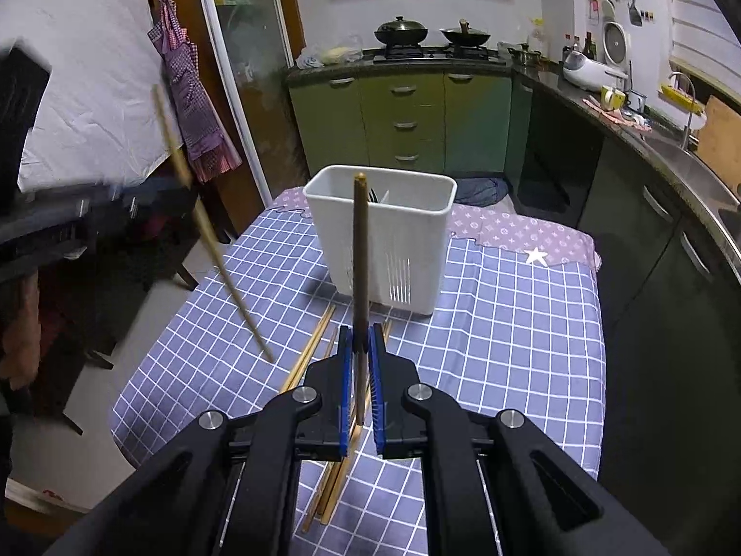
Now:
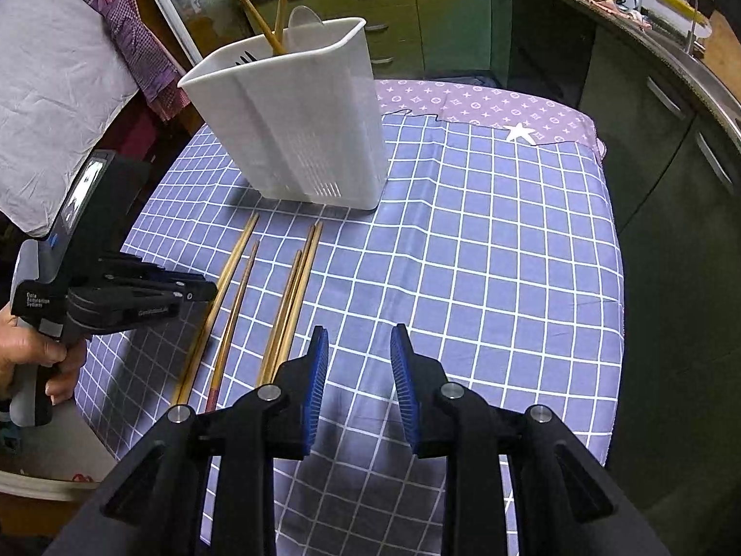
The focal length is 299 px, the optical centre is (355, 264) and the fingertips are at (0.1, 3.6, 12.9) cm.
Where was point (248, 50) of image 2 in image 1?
[355, 176]
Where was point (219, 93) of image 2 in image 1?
[336, 212]
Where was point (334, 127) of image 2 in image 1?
[424, 259]
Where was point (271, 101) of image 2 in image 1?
[381, 232]
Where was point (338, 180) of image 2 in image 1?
[412, 293]
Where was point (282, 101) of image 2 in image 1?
[390, 234]
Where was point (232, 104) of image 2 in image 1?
[345, 223]
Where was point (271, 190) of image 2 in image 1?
[350, 289]
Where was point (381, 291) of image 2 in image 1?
[438, 375]
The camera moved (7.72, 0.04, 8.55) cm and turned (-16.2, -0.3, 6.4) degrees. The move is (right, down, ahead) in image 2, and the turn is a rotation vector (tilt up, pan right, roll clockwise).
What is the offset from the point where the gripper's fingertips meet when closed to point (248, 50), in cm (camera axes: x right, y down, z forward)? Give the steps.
Match in image 1: (355, 176)
Lens distortion: too large to triangulate
Depth by eye: about 18.9 cm
Right of the camera: about -8.8 cm
Down from the camera: about -17.7 cm
Offset = (right, down, depth) - fingertips = (-8.8, -17.7, 18.9) - (0.1, 3.6, 12.9) = (-8.9, -21.3, 6.0) cm
Between the fingers? no
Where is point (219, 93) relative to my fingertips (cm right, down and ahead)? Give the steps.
Match in image 1: (336, 212)
Lens distortion: too large to triangulate
Depth by eye: about 17.2 cm
Right of the camera: about -9.7 cm
Down from the camera: about -12.2 cm
Offset = (right, down, depth) - fingertips = (-9.7, -12.2, 17.2) - (0.1, 3.6, 12.9) = (-9.8, -15.8, 4.3) cm
Between the fingers? no
